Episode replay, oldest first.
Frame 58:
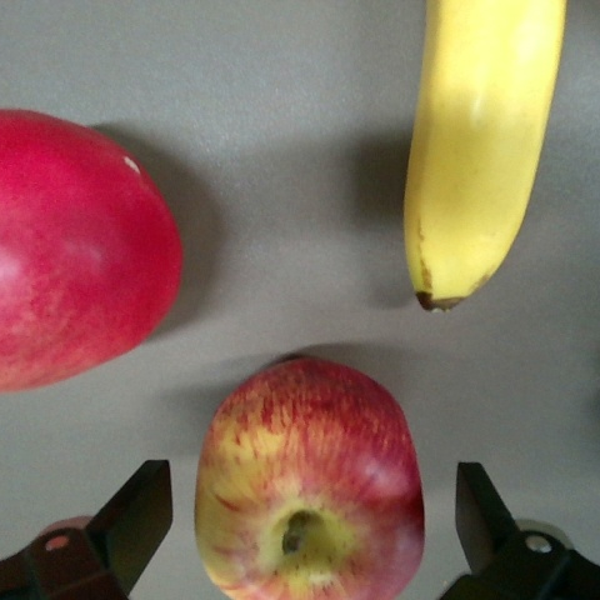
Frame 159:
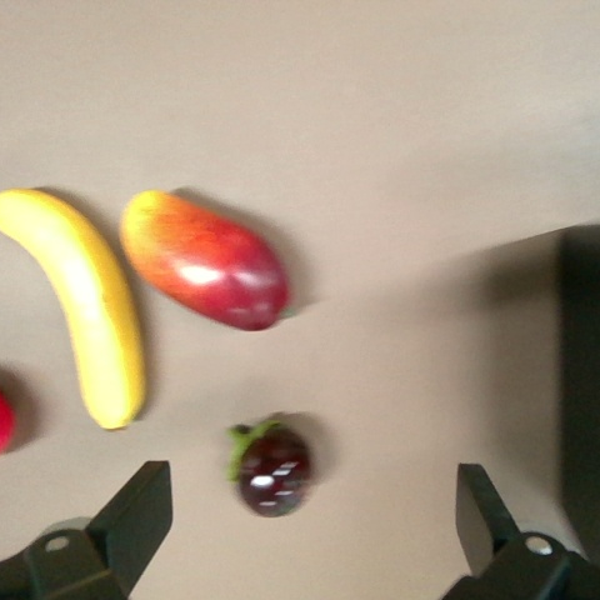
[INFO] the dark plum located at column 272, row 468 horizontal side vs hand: Left
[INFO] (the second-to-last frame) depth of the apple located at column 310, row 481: 12 cm
